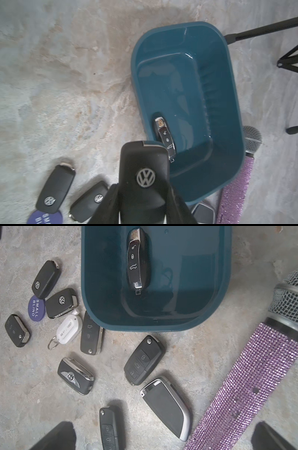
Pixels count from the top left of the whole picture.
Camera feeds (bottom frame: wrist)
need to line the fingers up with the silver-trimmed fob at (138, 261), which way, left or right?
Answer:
left
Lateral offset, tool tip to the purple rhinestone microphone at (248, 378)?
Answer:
0.078 meters right
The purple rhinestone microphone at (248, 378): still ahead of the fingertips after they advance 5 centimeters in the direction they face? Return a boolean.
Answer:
true
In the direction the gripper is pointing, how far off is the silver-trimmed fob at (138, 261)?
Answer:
0.192 meters
